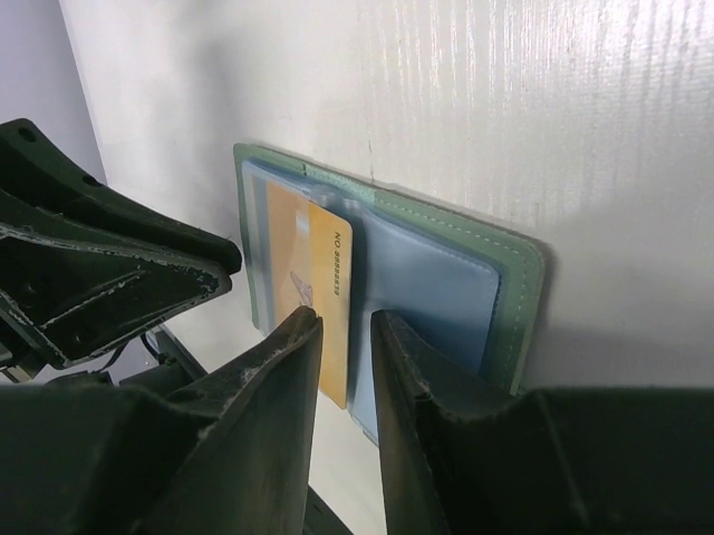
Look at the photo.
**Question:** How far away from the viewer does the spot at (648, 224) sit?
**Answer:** 8.5 cm

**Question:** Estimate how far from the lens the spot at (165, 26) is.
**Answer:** 26.5 cm

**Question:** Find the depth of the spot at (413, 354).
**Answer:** 9.9 cm

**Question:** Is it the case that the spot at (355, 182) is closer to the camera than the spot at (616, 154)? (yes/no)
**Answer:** No

